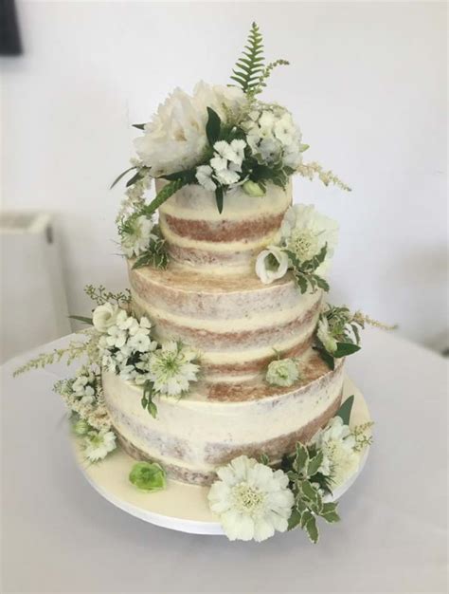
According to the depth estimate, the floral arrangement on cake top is 84 centimeters from the camera.
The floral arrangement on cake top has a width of 24 centimeters.
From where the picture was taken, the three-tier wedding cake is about 88 centimeters away.
